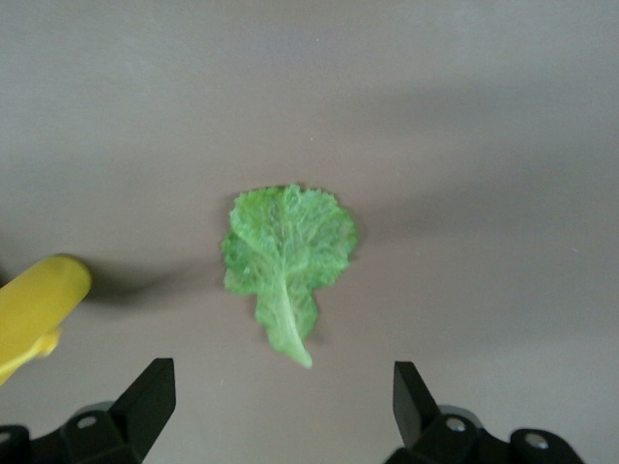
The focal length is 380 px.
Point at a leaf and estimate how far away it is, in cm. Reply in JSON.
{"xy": [287, 255], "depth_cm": 32.3}
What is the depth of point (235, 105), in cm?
28.9
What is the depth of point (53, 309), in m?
0.279
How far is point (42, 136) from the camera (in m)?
0.290
